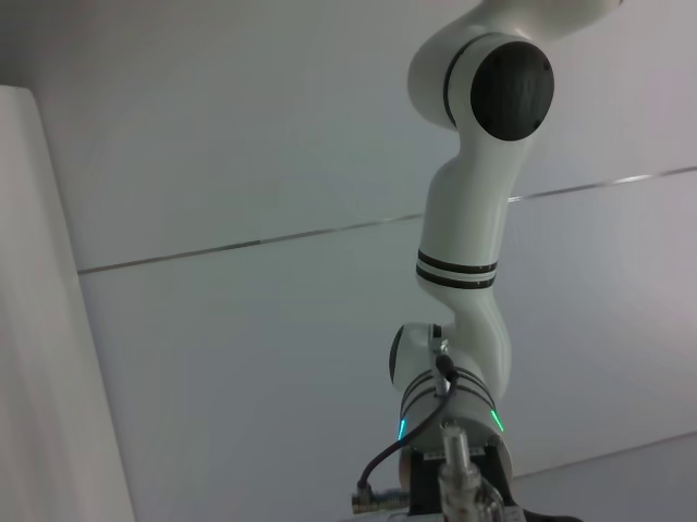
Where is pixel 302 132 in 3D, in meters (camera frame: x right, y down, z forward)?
(-0.064, -0.155, 0.782)

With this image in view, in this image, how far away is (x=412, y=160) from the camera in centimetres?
81.6

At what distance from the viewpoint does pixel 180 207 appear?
0.78 meters

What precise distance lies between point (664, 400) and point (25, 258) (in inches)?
33.14

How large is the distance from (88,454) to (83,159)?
1.044 ft

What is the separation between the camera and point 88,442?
2.220 ft

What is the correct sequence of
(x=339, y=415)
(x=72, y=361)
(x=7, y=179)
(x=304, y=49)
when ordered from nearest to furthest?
(x=7, y=179) < (x=72, y=361) < (x=304, y=49) < (x=339, y=415)

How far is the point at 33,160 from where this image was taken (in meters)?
0.65

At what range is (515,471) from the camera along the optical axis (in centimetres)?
93.0

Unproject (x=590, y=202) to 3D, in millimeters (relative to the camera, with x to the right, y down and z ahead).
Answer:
(309, -78, 872)

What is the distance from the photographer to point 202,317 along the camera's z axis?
810 millimetres

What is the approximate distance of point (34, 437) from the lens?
1.649 ft

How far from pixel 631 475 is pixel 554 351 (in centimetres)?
19.1

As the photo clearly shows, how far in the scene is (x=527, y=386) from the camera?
90.7 centimetres

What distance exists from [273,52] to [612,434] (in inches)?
27.27

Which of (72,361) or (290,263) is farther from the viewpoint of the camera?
(290,263)

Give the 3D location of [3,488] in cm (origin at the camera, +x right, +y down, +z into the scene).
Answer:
(-22.2, 14.3, 42.0)

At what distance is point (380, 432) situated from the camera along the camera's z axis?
885 millimetres

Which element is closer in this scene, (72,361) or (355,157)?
(72,361)

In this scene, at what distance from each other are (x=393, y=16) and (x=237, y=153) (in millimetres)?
242

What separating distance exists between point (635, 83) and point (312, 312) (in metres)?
0.51

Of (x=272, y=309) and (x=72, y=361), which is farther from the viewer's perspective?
(x=272, y=309)

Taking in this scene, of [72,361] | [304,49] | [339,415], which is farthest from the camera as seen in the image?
[339,415]
